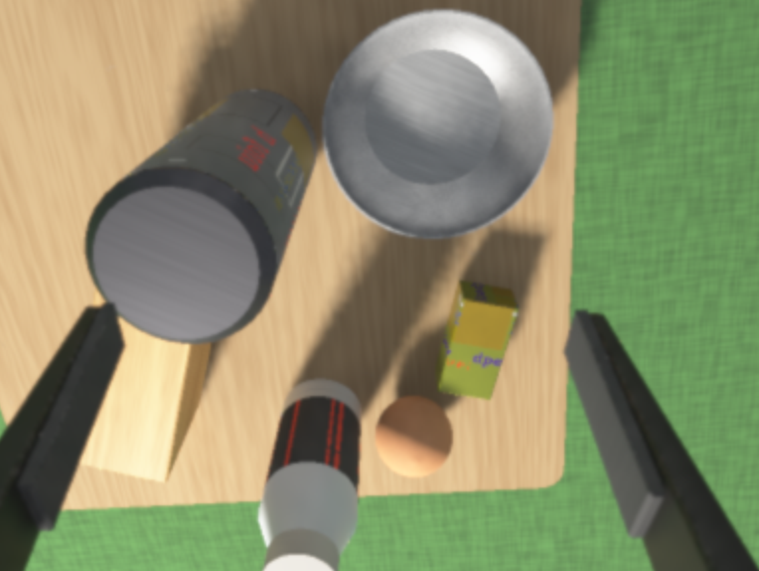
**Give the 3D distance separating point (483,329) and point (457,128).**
~94 mm

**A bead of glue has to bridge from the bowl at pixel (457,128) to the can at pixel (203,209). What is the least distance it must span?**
~6 mm

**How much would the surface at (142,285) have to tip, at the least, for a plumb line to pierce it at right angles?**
~0°

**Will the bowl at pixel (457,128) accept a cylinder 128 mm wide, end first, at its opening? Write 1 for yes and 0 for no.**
0

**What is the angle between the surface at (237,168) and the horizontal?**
~90°

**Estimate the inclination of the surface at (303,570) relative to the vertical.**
~90°

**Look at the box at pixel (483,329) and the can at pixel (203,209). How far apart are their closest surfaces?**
~88 mm

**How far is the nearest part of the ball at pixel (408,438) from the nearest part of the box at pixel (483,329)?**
~10 mm

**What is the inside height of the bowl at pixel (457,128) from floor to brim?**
~25 mm

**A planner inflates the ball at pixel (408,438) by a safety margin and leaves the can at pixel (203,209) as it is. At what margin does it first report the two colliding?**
~116 mm

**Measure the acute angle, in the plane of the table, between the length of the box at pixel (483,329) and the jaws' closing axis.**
~81°

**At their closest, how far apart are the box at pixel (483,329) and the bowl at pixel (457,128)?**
~34 mm

